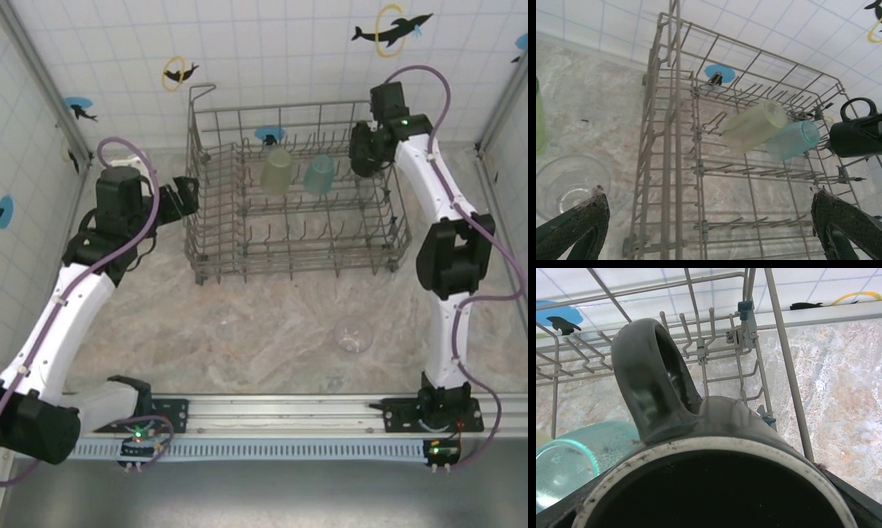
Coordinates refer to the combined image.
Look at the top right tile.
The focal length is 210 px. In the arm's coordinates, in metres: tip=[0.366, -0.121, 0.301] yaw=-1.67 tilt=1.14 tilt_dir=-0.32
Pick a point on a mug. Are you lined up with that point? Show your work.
Mug: at (855, 136)
Where the gripper would land if lowered vertically: (647, 242)
Gap right in the picture ≈ 0.356 m
Gap up in the picture ≈ 0.194 m
Picture right, in the arm's axes = (cos(yaw), sin(yaw)) = (cos(-1.67), sin(-1.67)) = (-0.099, -0.995)
Picture up, in the arm's axes = (-sin(yaw), cos(yaw)) = (0.995, -0.099)
Move = gap right × picture right + gap up × picture up = 0.356 × (-0.099, -0.995) + 0.194 × (0.995, -0.099) = (0.158, -0.373) m
Goal = tip + move = (0.366, -0.121) + (0.158, -0.373) = (0.524, -0.494) m
Distance to move = √(0.158² + (-0.373)²) = 0.405 m
Lined up (within 0.02 m)? 0.405 ≥ 0.02, so no
